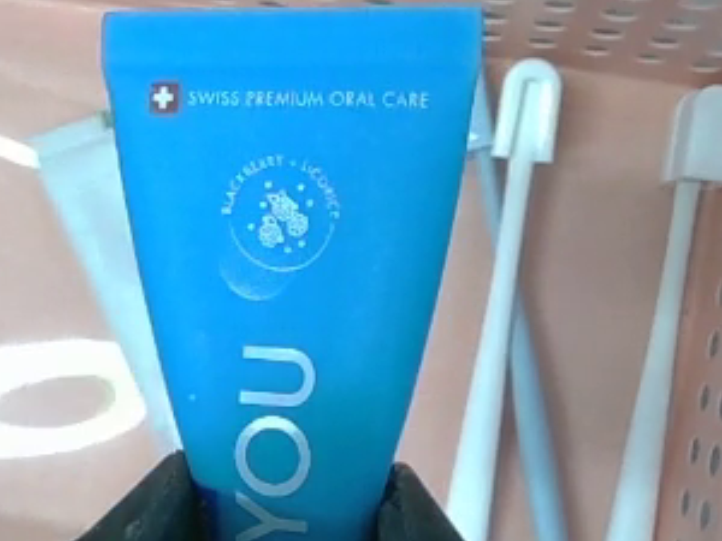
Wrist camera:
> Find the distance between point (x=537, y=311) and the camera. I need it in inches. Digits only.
12.2
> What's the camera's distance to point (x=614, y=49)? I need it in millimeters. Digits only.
287
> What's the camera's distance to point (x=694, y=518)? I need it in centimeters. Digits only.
27.9
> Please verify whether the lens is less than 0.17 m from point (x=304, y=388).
yes
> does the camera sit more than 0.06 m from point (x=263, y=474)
yes
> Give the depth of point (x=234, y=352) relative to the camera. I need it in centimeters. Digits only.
12.4
